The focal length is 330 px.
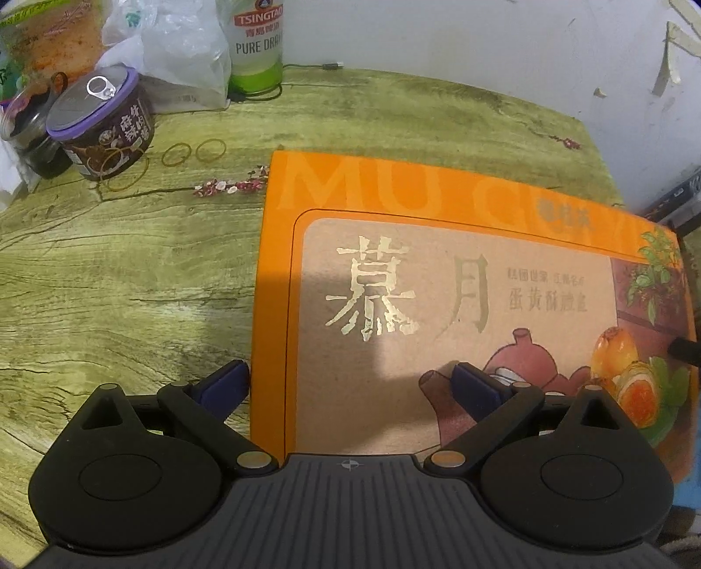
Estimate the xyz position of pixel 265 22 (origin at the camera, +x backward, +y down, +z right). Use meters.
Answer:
(-0.218, -0.238, -0.077)

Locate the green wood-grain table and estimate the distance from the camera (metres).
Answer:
[109, 272], 0.216 metres

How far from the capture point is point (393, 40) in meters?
0.299

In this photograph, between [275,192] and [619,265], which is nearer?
[275,192]

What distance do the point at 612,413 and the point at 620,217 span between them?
21.7cm

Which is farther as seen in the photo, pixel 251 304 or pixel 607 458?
pixel 251 304

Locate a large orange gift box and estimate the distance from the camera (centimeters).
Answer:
(461,280), 16.0 centimeters

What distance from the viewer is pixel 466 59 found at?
318 mm

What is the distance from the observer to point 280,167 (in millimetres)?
162

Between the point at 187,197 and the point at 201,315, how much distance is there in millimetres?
107

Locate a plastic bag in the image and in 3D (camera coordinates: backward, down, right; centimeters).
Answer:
(175, 52), at (-19.5, -19.7, -14.8)

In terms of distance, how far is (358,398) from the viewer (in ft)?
0.469

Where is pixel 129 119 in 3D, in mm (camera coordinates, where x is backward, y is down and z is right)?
(-216, -149, -198)

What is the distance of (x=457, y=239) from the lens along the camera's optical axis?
0.541 ft

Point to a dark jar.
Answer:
[31,131]

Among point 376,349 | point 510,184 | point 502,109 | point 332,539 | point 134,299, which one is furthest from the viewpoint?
point 502,109

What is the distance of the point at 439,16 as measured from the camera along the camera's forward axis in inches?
10.32

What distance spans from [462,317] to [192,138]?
0.945 ft

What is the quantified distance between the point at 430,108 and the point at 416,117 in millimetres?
30

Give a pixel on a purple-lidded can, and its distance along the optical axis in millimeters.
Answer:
(102, 122), 190 millimeters

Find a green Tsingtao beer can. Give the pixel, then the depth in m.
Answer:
[256, 43], 0.235 m

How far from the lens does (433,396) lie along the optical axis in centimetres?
14.8

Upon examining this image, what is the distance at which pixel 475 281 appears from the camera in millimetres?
161
